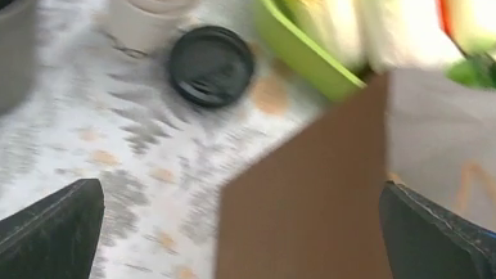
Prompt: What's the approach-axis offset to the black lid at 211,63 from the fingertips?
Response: about 30.9 cm

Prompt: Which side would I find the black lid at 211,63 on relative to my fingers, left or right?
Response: left

